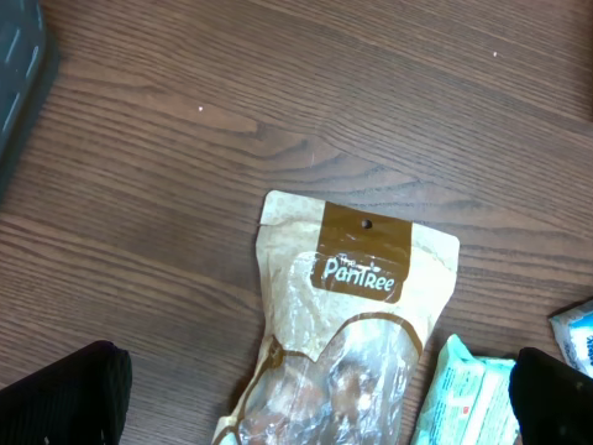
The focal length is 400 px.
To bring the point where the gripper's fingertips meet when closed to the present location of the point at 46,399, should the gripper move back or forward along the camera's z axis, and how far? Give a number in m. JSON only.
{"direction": "back", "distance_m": 0.022}

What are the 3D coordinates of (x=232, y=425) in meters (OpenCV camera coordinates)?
(-0.043, 0.138, 0.273)

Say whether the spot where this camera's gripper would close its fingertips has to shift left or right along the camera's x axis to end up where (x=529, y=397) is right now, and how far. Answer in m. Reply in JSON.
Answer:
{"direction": "right", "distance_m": 0.048}

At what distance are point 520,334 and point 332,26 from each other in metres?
0.287

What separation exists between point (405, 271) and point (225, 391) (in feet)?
0.524

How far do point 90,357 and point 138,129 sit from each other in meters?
0.248

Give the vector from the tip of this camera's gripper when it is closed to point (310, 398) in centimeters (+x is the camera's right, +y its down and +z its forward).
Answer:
(0.6, 8.5, 17.5)

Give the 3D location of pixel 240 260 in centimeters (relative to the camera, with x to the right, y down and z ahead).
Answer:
(-4.2, 2.8, 30.3)

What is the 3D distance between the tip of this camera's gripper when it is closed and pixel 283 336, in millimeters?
178

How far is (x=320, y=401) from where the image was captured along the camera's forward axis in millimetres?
271

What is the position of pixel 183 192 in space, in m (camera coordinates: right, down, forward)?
(-0.083, -0.022, 0.302)

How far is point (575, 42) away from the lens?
0.324 metres

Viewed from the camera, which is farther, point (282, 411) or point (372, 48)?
point (372, 48)

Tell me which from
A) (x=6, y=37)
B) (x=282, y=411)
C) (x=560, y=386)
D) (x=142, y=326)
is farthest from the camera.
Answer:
(x=142, y=326)

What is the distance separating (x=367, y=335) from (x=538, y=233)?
0.546 feet

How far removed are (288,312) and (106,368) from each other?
7.31 inches

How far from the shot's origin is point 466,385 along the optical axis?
0.915 ft

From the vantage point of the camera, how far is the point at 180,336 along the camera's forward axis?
29.9 cm

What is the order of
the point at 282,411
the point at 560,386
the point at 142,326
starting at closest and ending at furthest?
1. the point at 560,386
2. the point at 282,411
3. the point at 142,326

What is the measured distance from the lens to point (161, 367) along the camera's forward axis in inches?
11.71

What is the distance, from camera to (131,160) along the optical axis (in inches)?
11.87

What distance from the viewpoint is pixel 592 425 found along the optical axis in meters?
0.066

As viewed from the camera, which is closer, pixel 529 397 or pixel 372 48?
pixel 529 397

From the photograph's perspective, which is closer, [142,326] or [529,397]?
[529,397]

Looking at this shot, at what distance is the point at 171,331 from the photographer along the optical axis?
29.9 cm

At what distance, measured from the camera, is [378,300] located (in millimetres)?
283

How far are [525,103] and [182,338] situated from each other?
328mm
